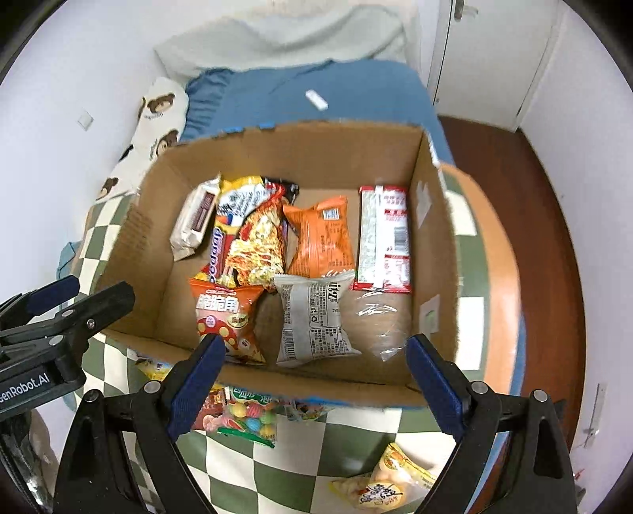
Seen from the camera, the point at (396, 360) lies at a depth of 22.3 cm.
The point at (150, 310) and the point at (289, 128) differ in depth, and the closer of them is the point at (289, 128).
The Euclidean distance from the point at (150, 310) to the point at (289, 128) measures 28.4 cm.
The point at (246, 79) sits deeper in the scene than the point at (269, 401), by 78.2 cm.
